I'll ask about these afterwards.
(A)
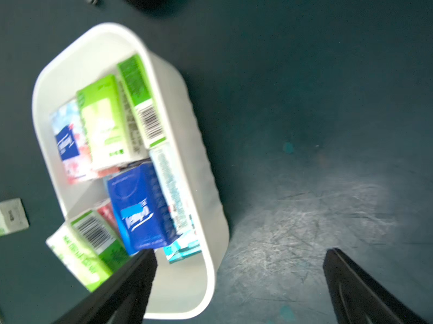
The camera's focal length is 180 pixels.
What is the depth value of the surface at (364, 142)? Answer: Roughly 14.7 centimetres
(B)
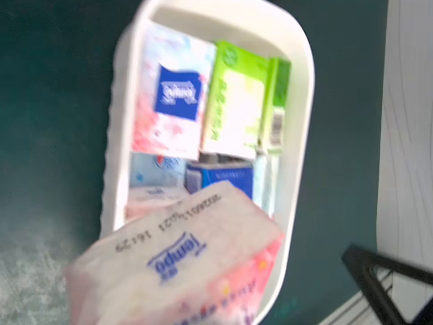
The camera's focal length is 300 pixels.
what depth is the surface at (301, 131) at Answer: Roughly 26.1 centimetres
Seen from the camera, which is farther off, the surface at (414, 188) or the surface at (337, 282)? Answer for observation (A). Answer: The surface at (414, 188)
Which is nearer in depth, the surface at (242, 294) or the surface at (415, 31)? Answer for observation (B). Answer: The surface at (242, 294)
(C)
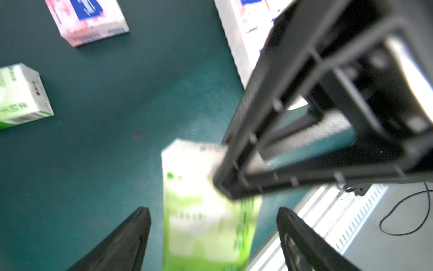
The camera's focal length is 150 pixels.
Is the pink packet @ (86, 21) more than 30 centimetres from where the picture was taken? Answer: No
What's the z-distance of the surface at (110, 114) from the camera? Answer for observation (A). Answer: Roughly 17.4 centimetres
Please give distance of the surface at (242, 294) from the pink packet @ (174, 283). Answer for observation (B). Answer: Roughly 1.6 centimetres
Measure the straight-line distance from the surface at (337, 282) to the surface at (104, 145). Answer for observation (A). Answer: Roughly 20.1 centimetres
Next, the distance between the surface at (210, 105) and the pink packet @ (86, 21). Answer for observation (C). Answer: Roughly 18.0 centimetres
